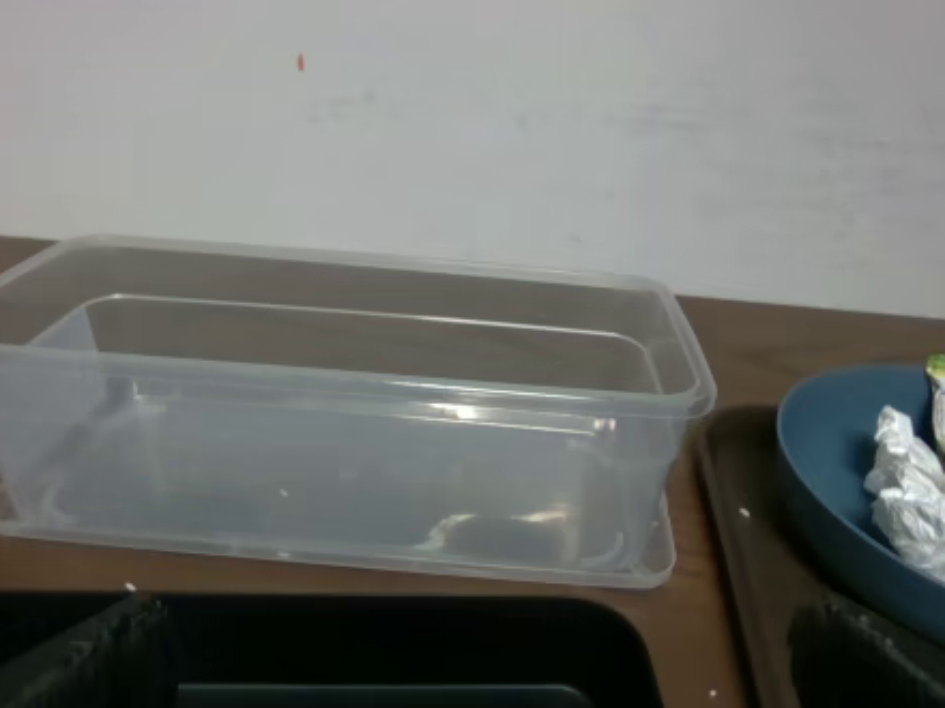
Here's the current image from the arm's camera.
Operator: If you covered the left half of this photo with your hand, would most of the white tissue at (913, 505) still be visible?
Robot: yes
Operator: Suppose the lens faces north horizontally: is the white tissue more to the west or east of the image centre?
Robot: east
